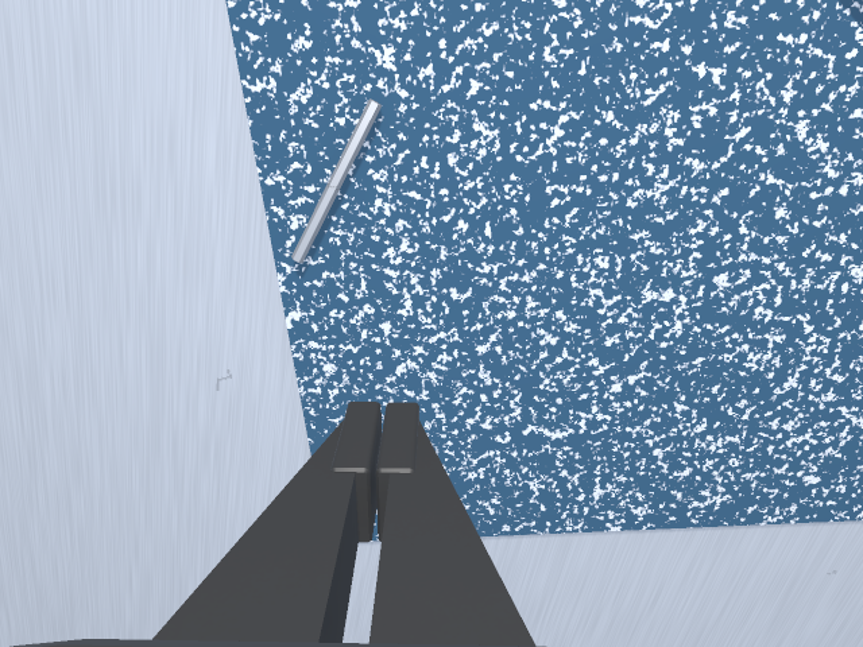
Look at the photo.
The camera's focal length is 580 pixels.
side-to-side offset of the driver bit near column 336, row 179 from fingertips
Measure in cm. 1.4 centimetres left
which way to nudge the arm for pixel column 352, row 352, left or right left
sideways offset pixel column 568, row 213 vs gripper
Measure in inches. 1.7 inches right
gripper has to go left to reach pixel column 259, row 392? yes
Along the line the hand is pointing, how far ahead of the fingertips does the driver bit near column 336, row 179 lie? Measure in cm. 4.4 centimetres
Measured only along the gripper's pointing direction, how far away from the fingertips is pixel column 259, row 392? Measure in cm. 4.7 centimetres
